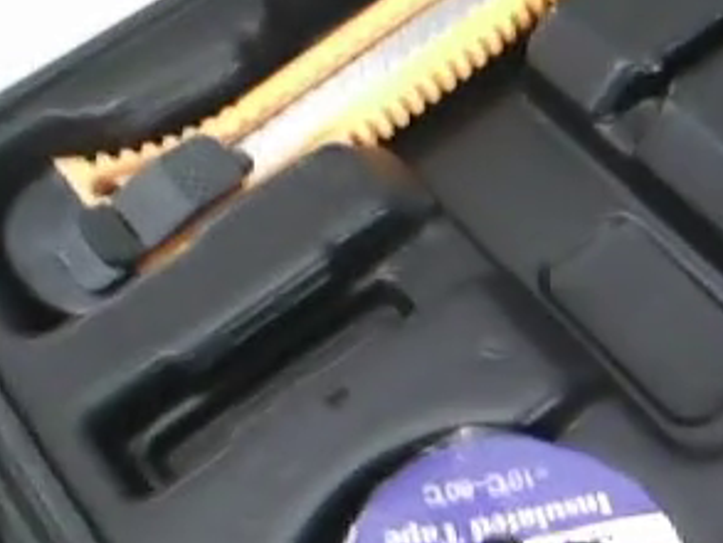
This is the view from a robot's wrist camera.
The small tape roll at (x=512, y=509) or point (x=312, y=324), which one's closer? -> The small tape roll at (x=512, y=509) is closer to the camera.
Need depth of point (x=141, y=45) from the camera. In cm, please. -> 23.7cm.
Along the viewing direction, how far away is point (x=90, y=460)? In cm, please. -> It's roughly 18.9cm from the lens.
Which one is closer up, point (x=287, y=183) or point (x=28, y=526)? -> That would be point (x=28, y=526).
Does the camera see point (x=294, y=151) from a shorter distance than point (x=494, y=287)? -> No
